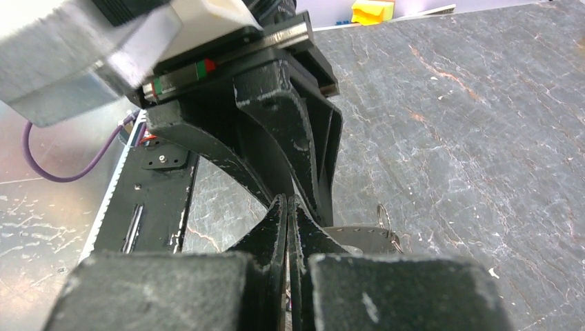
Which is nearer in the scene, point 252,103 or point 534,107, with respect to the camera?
point 252,103

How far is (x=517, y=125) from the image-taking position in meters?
0.414

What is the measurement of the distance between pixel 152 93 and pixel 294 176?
0.261 ft

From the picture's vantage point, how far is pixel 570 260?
1.012 feet

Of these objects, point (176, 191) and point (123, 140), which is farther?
point (123, 140)

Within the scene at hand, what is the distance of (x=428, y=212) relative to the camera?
35.8cm

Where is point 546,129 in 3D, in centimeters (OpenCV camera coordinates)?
(35.0, -5.1, 40.5)

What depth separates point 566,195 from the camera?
349 millimetres

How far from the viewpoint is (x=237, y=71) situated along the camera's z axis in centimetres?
11.5

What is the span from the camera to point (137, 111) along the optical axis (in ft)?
1.738

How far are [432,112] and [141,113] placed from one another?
1.596 ft

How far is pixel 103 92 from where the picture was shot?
7.3 centimetres

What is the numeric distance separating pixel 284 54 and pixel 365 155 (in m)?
0.322

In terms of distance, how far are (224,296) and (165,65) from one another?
118 millimetres

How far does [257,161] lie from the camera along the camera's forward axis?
0.560ft

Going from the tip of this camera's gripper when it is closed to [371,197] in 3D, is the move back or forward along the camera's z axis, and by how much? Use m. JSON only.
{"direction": "forward", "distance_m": 0.229}

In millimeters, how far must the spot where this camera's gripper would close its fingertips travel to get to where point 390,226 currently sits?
243

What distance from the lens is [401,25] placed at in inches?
23.13

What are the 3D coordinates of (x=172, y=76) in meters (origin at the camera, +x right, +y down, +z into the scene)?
(-0.050, -0.038, 0.125)

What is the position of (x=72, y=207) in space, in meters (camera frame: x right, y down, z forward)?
(-0.315, 0.059, 0.425)

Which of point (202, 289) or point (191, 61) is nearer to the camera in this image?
point (202, 289)

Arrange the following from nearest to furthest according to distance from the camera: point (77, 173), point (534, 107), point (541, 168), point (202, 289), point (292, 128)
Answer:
point (202, 289) → point (292, 128) → point (541, 168) → point (534, 107) → point (77, 173)

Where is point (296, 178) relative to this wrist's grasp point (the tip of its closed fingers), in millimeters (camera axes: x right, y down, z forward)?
(4, -10, 12)

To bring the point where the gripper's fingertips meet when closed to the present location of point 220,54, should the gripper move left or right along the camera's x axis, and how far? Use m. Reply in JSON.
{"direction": "left", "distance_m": 0.027}

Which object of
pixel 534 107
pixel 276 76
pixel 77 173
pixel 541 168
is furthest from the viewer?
pixel 77 173

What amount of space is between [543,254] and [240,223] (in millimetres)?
340

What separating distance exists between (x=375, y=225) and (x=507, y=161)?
0.649 ft
